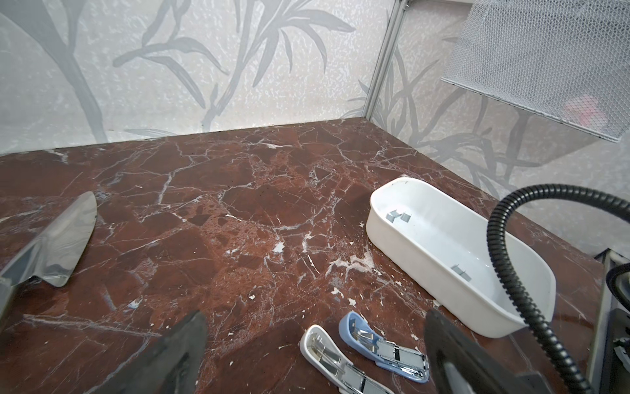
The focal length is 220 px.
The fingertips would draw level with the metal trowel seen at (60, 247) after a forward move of 0.143 meters.
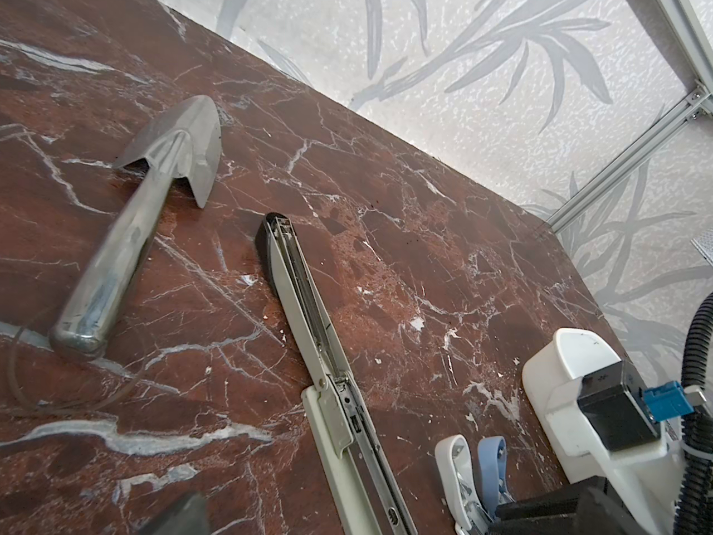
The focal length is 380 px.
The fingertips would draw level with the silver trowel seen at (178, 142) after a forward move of 0.250 meters.
